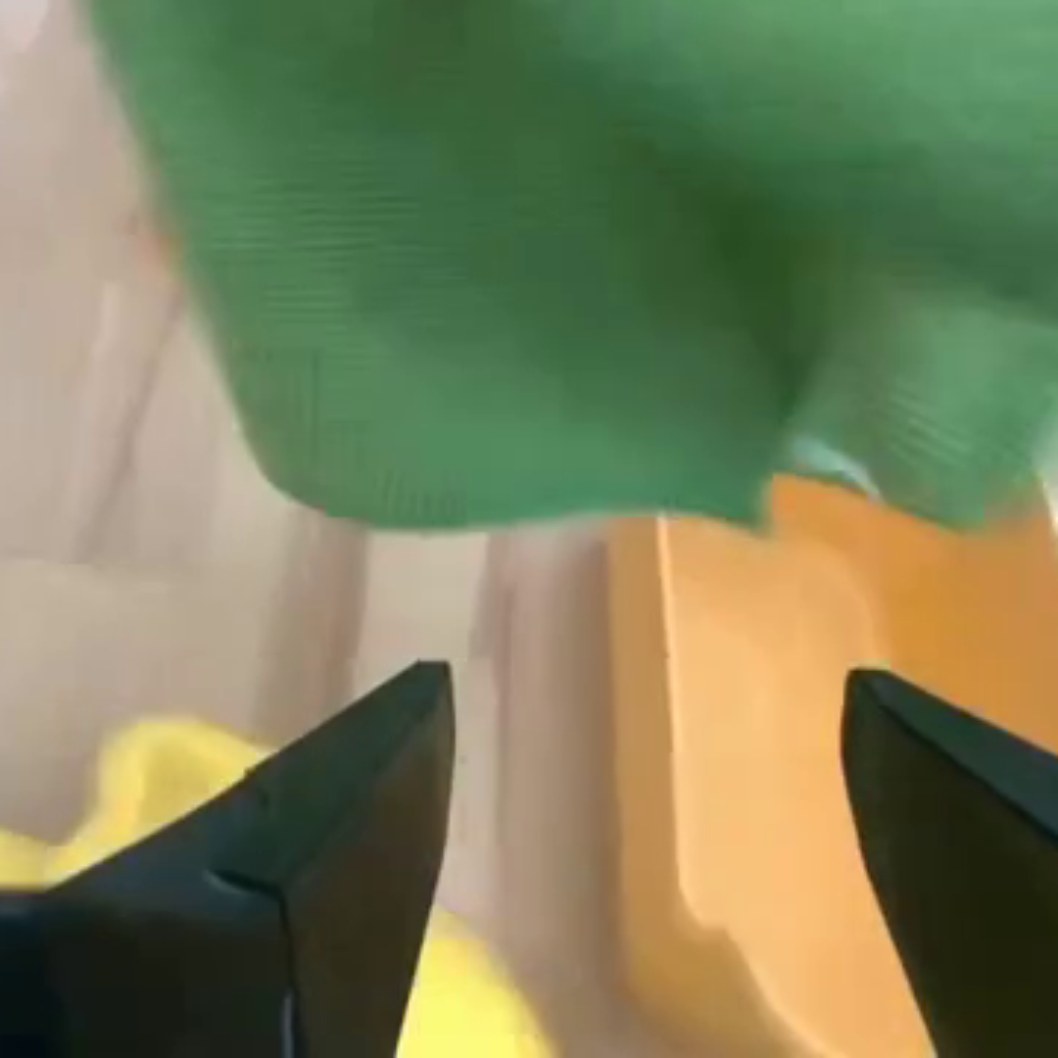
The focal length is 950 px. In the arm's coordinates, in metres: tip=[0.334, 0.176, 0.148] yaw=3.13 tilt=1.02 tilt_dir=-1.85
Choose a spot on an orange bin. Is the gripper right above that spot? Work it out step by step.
Orange bin: at (753, 615)
Where the gripper would land: (377, 935)
Gap right in the image ≈ 0.124 m
Gap up in the image ≈ 0.118 m
Image right, in the arm's axes = (cos(yaw), sin(yaw)) = (cos(3.13), sin(3.13)) = (-1.000, 0.012)
Image up, in the arm's axes = (-sin(yaw), cos(yaw)) = (-0.012, -1.000)
Move = gap right × image right + gap up × image up = 0.124 × (-1.000, 0.012) + 0.118 × (-0.012, -1.000) = (-0.125, -0.117) m
New position = tip + move = (0.334, 0.176) + (-0.125, -0.117) = (0.209, 0.059) m
Distance to move = √((-0.125)² + (-0.117)²) = 0.171 m
Lined up (within 0.02 m)? 0.171 ≥ 0.02, so no
